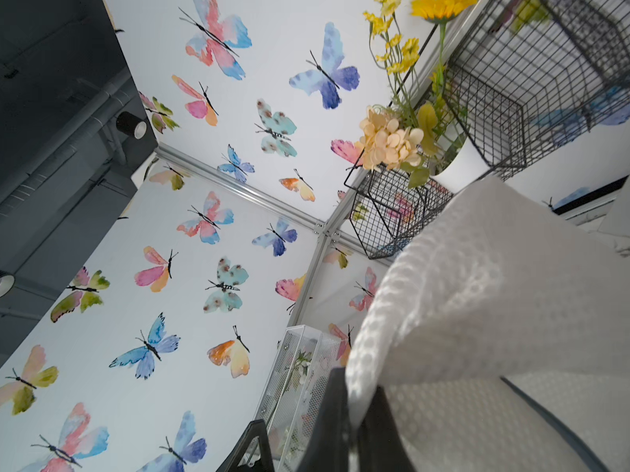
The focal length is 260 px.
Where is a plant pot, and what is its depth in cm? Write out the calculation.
Position in the image: (468, 166)
Endpoints: (445, 187), (479, 153)
Span in pixels = √((479 − 445)² + (187 − 153)²) = 48 px
True span ≈ 5.9 cm
Distance from the camera = focal length × true span ÷ span in pixels = 260 × 5.9 ÷ 48 = 32.0 cm
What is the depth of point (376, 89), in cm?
46.0
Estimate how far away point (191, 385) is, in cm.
64.9
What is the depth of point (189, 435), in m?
0.613
